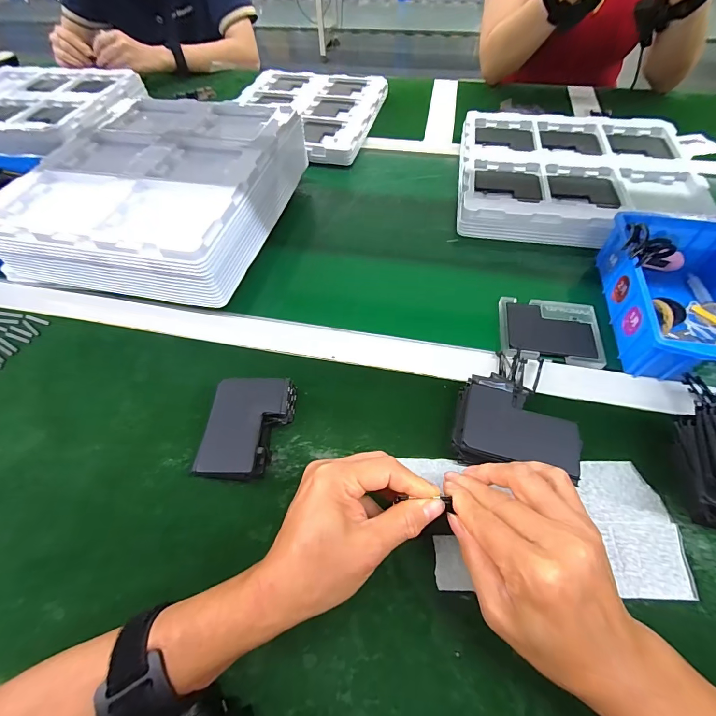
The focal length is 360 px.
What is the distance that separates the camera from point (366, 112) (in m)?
0.655

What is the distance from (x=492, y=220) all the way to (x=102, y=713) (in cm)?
54.8

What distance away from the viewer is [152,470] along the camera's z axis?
0.319 meters

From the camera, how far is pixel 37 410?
1.145 feet

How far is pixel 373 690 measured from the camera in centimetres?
23.2

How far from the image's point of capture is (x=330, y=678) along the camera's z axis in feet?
0.774

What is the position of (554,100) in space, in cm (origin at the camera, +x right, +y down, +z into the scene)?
(39.2, -51.5, 72.1)

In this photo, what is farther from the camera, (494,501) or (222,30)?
(222,30)

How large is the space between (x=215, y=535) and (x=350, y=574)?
137 millimetres

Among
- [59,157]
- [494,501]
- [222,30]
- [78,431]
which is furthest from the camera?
[222,30]

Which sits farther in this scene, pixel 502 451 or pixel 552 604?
pixel 502 451

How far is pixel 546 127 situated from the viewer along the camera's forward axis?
0.582 meters

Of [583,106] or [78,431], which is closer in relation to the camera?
[78,431]

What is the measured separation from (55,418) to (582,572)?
1.429 feet

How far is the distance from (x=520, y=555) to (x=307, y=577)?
4.56 inches

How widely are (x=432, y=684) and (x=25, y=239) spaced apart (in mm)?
534

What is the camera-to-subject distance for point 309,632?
0.247 m

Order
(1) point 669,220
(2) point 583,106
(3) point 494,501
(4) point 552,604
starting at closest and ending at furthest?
(4) point 552,604 → (3) point 494,501 → (1) point 669,220 → (2) point 583,106

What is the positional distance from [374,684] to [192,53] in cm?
109.8

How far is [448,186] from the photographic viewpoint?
0.545 meters

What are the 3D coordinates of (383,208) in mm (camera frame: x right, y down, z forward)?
(39, -223, 540)

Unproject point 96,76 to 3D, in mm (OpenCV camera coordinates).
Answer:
(-514, -555, 712)

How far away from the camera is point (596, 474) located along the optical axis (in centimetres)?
31.0
